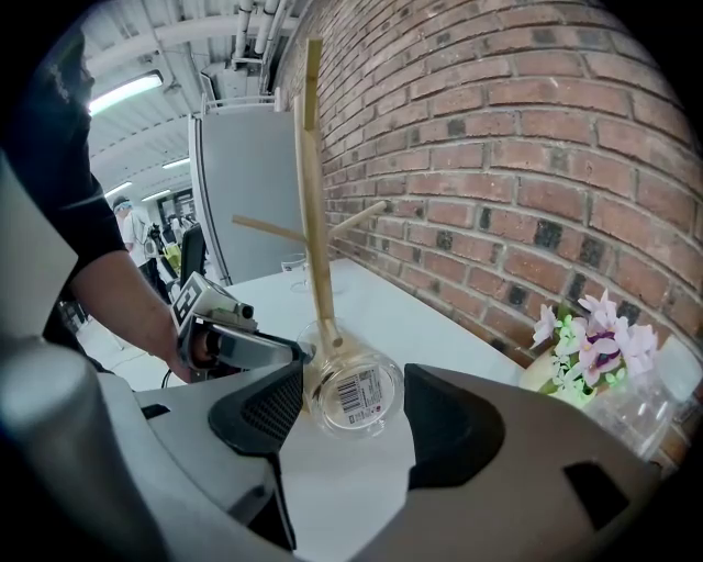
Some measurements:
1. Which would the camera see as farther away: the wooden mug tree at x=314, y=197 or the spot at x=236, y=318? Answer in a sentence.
The more distant is the spot at x=236, y=318.
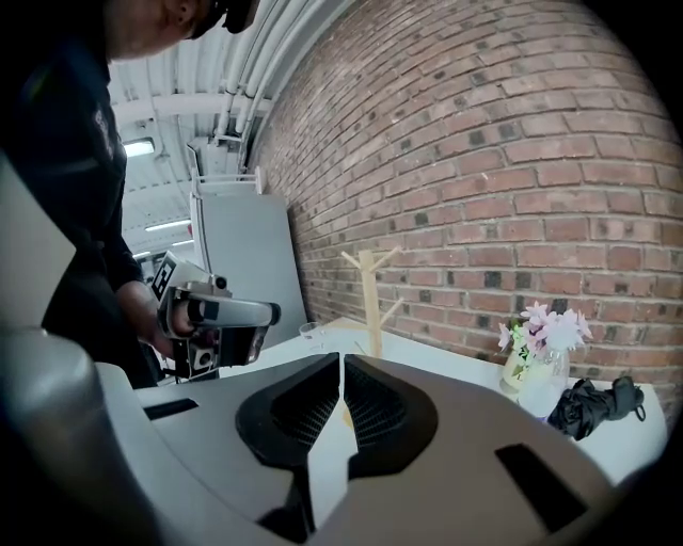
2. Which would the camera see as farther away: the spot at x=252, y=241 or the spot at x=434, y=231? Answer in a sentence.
The more distant is the spot at x=252, y=241.
